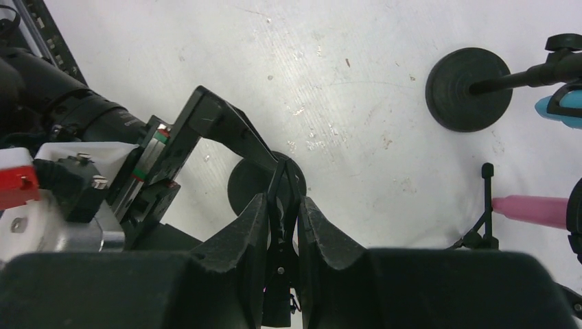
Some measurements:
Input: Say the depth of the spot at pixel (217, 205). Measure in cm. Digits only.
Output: 43.6
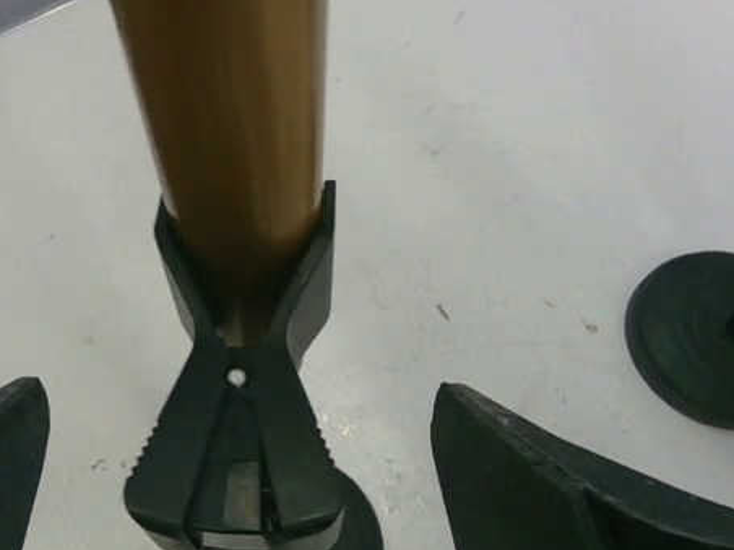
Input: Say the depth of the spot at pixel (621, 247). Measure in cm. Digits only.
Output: 50.4
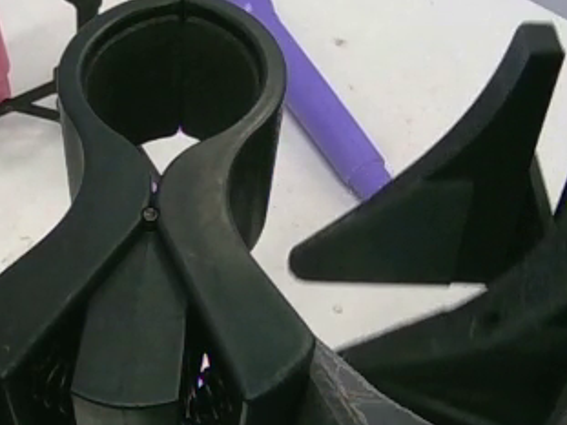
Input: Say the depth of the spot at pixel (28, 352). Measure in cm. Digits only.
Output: 10.7
